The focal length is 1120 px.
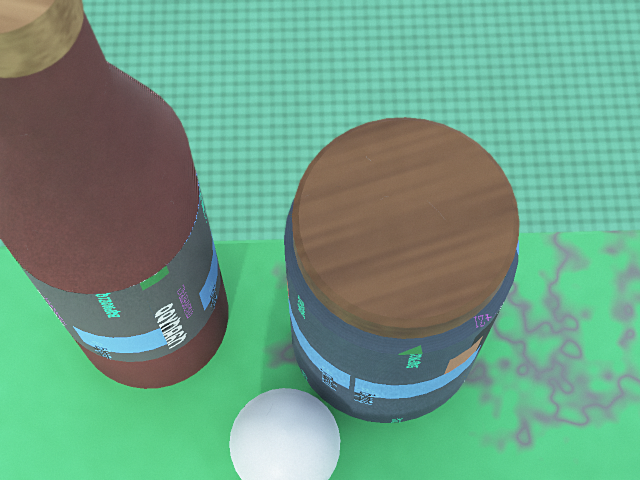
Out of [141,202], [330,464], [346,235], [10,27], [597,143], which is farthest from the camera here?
[597,143]

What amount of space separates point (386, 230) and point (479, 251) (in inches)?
1.07

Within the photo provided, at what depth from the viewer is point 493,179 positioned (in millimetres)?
329

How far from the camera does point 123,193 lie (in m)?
0.29

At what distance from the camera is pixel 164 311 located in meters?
0.35

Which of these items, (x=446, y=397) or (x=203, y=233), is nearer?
(x=203, y=233)

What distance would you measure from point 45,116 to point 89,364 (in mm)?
198

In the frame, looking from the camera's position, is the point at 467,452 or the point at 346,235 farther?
the point at 467,452

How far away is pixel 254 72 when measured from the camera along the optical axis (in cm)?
138.0

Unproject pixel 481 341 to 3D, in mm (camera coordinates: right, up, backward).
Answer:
(52, -33, -361)

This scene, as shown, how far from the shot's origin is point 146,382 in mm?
421

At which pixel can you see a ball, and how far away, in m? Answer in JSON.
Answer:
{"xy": [285, 438], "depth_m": 0.384}

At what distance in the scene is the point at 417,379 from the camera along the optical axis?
0.36m

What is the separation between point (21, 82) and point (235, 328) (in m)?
0.21

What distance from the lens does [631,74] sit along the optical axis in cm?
137.9

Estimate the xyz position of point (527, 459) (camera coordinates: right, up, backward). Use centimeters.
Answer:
(7.8, -8.2, -42.1)

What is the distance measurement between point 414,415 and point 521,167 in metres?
0.95

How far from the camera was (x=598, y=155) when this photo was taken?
1.34m
